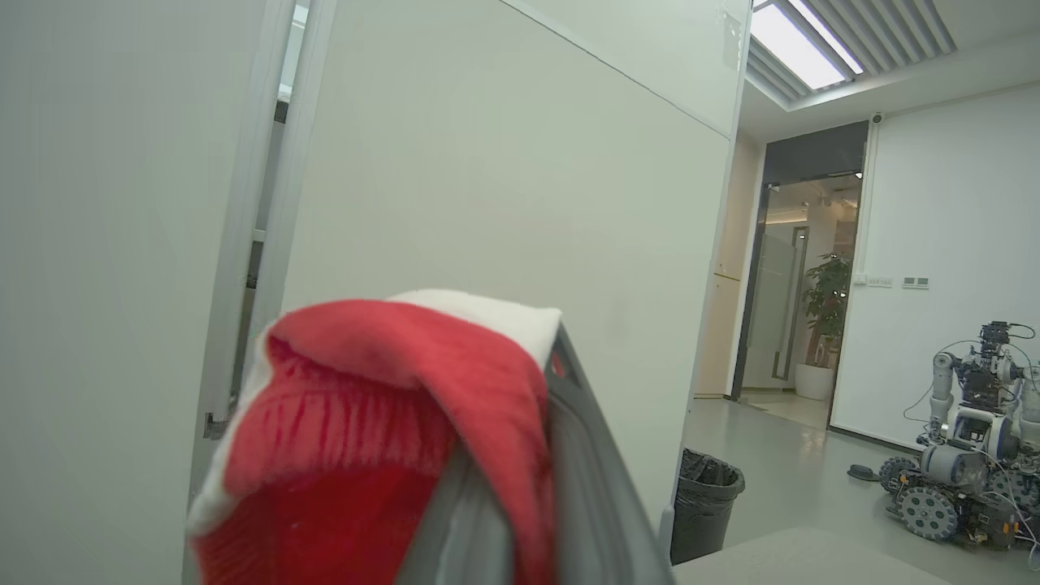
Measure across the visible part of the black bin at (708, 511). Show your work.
True size ~ 14.9 cm
Edge pixels: (675, 506), (729, 515)
Size in the image = sqrt((729 - 675)**2 + (515 - 506)**2) = 55 px
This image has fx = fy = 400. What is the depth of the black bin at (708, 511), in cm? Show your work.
Distance = focal length * true size / size in the image = 400 * 14.9 / 55 = 108.4 cm
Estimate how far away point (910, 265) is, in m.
2.889
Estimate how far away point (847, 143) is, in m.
3.536
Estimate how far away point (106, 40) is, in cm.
45.6
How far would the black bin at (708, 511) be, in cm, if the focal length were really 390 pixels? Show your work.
Distance = focal length * true size / size in the image = 390 * 14.9 / 55 = 105.7 cm
